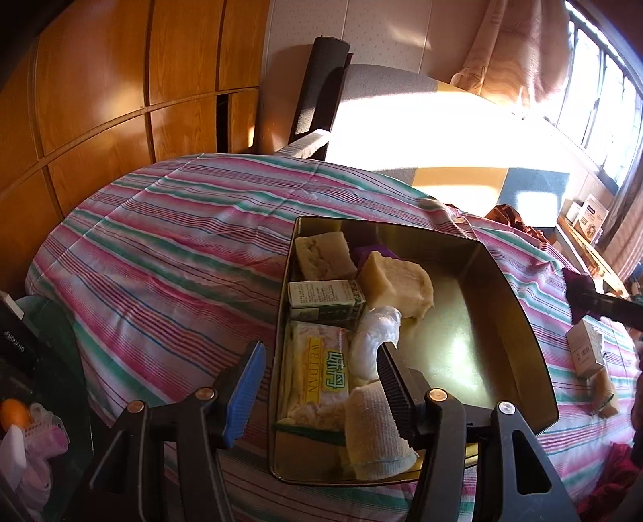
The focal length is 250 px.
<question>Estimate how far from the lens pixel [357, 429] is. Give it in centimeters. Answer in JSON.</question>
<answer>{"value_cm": 14.0}</answer>
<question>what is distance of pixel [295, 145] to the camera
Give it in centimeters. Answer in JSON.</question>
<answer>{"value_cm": 70.7}</answer>
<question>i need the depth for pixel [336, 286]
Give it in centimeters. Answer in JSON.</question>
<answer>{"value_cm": 24.5}</answer>
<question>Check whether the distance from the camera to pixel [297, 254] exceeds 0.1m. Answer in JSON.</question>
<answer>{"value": true}</answer>
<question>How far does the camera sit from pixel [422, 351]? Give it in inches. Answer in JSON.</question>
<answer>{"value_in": 9.4}</answer>
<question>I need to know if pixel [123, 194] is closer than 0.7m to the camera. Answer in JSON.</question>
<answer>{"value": true}</answer>
